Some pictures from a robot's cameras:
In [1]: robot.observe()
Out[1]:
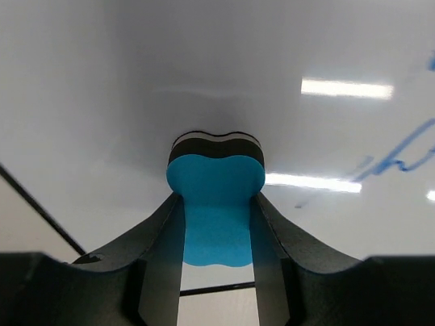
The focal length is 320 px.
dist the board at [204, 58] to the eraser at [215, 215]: 6.8 cm.
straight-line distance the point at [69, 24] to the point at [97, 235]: 12.9 cm.
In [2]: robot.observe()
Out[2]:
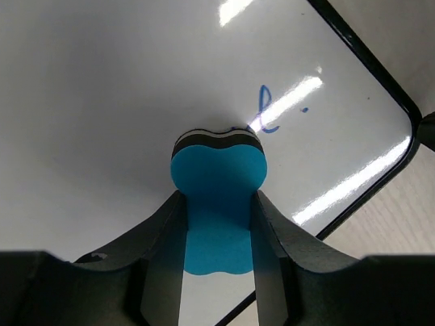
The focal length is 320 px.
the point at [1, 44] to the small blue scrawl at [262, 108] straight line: 10.8 cm.
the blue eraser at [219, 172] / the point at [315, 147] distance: 5.5 cm.
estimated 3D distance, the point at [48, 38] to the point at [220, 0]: 6.8 cm.
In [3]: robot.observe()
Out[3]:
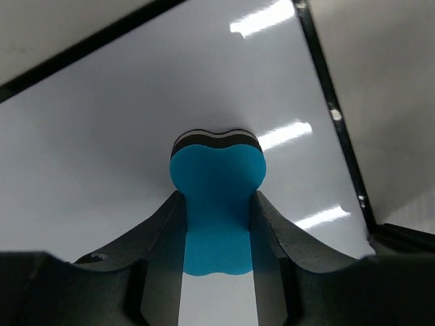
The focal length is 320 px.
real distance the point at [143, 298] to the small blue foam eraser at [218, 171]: 7.4 cm.
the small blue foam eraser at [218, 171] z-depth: 13.4 cm.
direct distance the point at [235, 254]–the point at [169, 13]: 11.1 cm.
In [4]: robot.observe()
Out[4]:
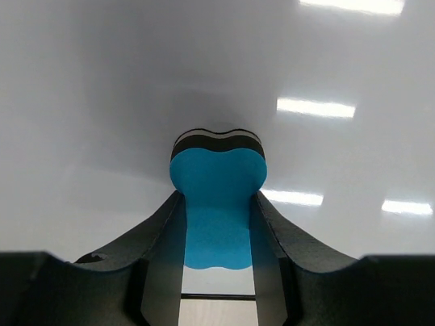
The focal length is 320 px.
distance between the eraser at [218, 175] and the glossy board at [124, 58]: 6.2 cm.
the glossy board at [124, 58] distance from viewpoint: 13.1 cm.
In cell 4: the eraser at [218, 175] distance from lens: 13.5 cm.
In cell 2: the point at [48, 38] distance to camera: 12.2 cm.
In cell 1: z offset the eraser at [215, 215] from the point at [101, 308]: 9.0 cm.
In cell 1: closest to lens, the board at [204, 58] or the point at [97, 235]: The board at [204, 58].
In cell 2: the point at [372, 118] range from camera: 15.3 cm.
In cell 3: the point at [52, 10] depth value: 12.1 cm.
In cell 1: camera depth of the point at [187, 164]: 13.1 cm.
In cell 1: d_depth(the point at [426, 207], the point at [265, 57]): 3.8 cm.
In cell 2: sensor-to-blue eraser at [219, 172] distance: 13.3 cm.
